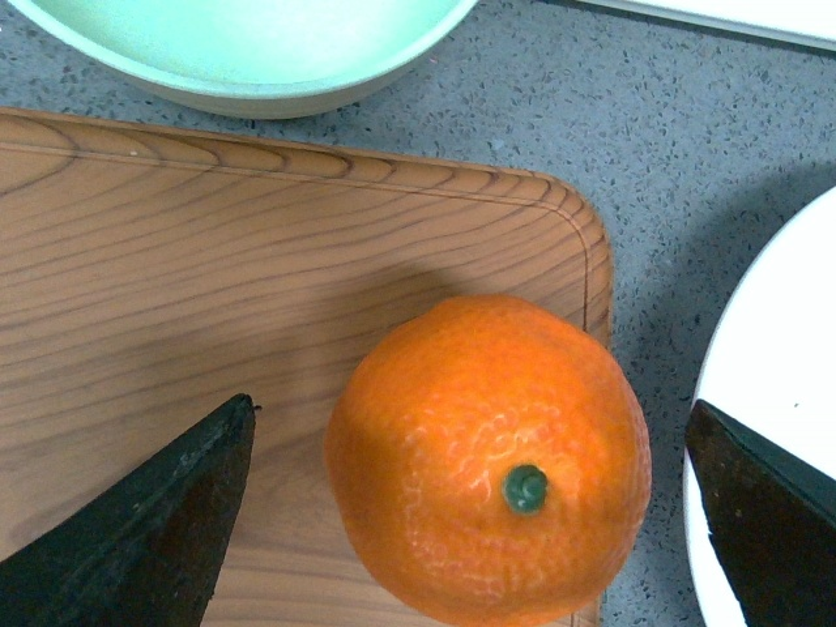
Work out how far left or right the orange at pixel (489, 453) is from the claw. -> 0.3cm right
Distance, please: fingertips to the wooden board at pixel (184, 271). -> around 9.8cm
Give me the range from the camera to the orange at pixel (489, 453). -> around 9.4cm
